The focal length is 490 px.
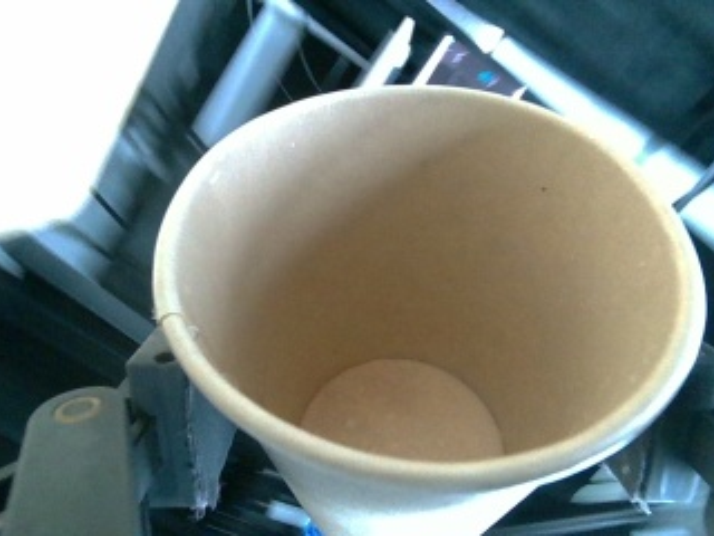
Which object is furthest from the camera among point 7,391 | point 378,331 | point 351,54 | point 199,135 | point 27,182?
point 199,135

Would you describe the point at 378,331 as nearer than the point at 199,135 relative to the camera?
Yes

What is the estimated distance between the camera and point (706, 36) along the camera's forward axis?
1425 mm

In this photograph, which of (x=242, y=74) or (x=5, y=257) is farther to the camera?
(x=242, y=74)

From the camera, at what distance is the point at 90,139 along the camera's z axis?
1.326ft

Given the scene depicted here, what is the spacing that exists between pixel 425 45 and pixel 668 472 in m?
1.713

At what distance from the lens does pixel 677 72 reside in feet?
4.855

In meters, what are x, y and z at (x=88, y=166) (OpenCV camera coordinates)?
(-0.238, -0.090, 0.426)

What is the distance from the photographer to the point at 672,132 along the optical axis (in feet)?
5.103

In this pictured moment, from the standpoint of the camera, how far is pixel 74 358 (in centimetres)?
120.9

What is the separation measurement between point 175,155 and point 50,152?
1503 millimetres

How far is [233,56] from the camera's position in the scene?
180.2cm

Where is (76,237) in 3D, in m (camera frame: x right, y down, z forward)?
(-0.968, -0.104, 1.668)

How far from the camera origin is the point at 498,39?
5.046ft

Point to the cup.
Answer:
[431, 302]

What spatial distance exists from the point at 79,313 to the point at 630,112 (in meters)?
1.752

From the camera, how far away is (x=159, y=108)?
1.762m

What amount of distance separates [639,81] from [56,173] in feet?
5.481
